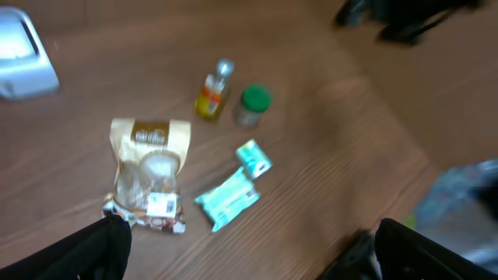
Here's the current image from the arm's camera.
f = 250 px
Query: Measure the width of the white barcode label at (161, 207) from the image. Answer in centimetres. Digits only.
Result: 4.8
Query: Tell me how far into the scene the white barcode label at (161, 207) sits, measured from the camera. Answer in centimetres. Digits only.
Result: 44.7
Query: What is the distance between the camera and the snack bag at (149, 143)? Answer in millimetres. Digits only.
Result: 494
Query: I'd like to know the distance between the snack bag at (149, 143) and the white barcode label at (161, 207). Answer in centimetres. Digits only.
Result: 12.8
